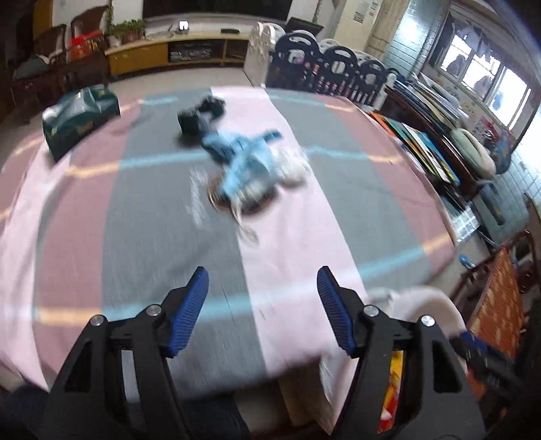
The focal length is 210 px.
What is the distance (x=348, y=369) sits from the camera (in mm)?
152

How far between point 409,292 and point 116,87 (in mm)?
2442

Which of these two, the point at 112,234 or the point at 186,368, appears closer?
the point at 186,368

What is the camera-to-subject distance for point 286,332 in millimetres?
174

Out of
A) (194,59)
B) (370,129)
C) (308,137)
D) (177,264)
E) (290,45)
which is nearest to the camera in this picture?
(177,264)

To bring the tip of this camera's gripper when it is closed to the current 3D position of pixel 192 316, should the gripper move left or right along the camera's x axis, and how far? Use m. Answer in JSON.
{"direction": "left", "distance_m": 0.030}

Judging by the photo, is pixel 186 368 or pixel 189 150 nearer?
pixel 186 368

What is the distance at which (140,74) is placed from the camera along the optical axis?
5.069ft

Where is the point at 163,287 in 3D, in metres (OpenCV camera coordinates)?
(-0.094, 0.066, 0.176)

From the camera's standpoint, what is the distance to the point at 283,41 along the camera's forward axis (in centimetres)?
104.0

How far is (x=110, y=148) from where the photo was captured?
26.1 centimetres

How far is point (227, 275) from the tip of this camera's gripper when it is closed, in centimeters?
7.7

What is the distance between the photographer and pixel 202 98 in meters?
0.38

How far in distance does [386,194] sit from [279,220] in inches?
8.41

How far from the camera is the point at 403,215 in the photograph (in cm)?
29.6

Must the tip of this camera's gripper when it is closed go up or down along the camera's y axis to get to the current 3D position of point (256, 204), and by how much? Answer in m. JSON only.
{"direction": "up", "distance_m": 0.050}

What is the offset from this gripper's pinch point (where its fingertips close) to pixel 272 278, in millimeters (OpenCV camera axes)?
(11, 26, 72)

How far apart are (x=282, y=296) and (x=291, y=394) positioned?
0.11 metres

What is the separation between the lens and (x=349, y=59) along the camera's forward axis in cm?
120.1

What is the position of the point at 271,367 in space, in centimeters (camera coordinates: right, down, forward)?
(0.9, 13.6, 15.4)

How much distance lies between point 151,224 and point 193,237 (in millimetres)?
53

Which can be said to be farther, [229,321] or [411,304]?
[411,304]

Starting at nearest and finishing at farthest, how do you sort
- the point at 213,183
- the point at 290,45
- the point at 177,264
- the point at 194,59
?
the point at 177,264 < the point at 213,183 < the point at 290,45 < the point at 194,59

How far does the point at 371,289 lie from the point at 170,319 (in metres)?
0.23

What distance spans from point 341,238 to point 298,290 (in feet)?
0.30

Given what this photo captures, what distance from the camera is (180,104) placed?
35.4 cm

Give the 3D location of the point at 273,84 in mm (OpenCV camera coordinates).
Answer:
(92, -1018, 1350)
